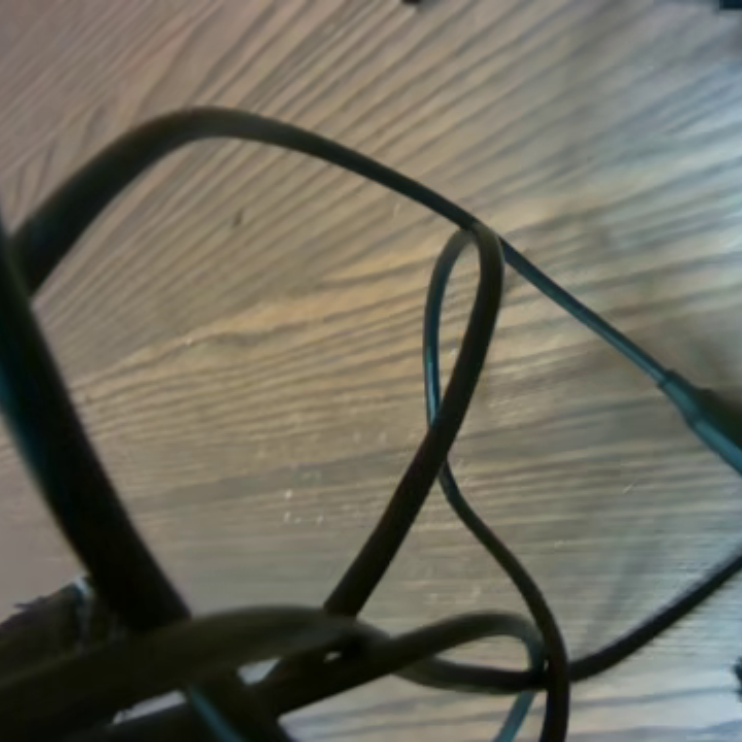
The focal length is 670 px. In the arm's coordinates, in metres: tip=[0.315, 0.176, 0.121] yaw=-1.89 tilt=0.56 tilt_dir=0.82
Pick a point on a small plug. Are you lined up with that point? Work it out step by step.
Small plug: pixel (724, 423)
Where the gripper would land: (662, 406)
Error right in the image ≈ 0.019 m
Error up in the image ≈ -0.001 m
Image right, in the arm's axes = (cos(yaw), sin(yaw)) = (cos(-1.89), sin(-1.89)) = (-0.314, -0.949)
Image up, in the arm's axes = (-sin(yaw), cos(yaw)) = (0.949, -0.314)
Move = error right × image right + error up × image up = 0.019 × (-0.314, -0.949) + (-0.001) × (0.949, -0.314) = (-0.007, -0.018) m
Goal = tip + move = (0.315, 0.176) + (-0.007, -0.018) = (0.308, 0.158) m
Distance to move = √((-0.007)² + (-0.018)²) = 0.019 m
Lined up (within 0.02 m)? 0.019 < 0.02, so yes
